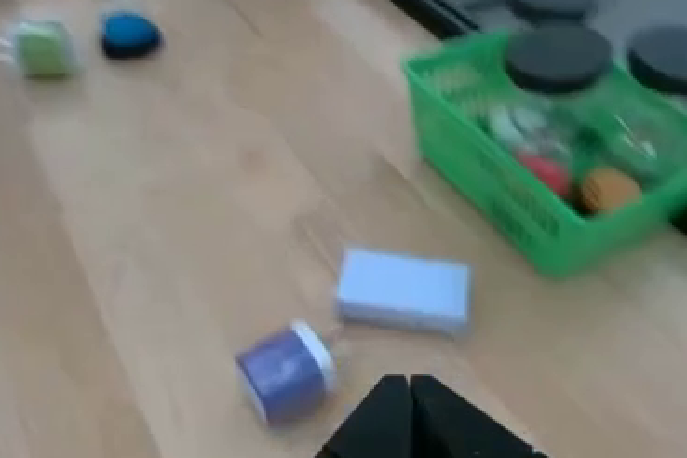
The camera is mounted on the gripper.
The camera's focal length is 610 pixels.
Query: what length is the pale blue block located at (401, 291)
Answer in a sentence.
Result: I'd guess 6.1 cm.
Query: Please report the distance between the lens and the pale blue block located at (401, 291). Tell me briefly.
Result: About 28.9 cm.
Query: What distance is the green basket from the camera at? Tell me briefly.
Result: Close to 36.3 cm.
